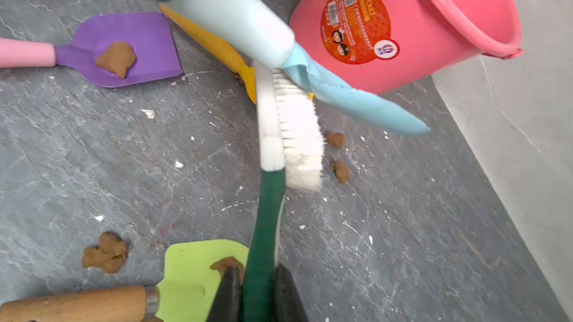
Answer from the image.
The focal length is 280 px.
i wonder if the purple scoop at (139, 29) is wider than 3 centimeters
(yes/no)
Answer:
Yes.
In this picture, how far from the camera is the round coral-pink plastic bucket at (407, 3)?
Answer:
About 23.7 centimeters.
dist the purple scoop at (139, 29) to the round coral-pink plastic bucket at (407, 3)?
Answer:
About 24.3 centimeters.
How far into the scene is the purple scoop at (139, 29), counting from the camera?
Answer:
About 26.7 centimeters.
